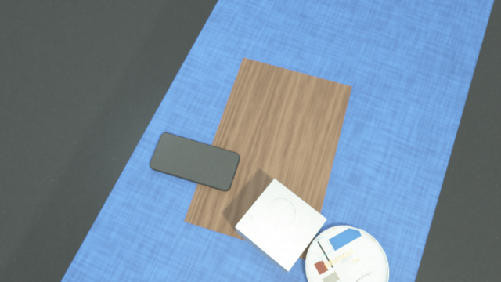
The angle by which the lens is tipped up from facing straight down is 20°.
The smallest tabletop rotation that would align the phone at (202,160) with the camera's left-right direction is 17°.
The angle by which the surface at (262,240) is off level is 0°.
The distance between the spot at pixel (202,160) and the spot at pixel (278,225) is 0.188 metres.
